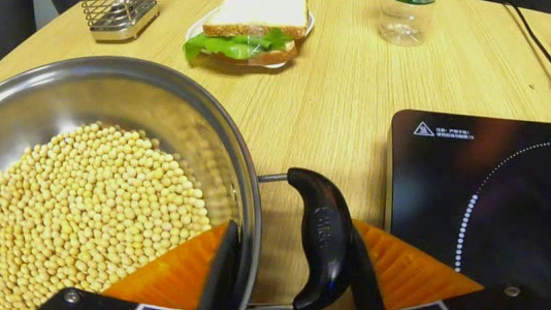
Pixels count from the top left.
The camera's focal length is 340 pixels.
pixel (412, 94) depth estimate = 27.7 cm
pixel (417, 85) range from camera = 28.5 cm
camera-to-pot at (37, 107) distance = 20.7 cm
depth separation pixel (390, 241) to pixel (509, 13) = 24.4 cm
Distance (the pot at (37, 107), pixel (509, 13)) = 60.4 cm
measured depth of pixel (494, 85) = 27.8 cm
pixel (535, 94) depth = 26.1 cm
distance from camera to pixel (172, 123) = 20.6 cm
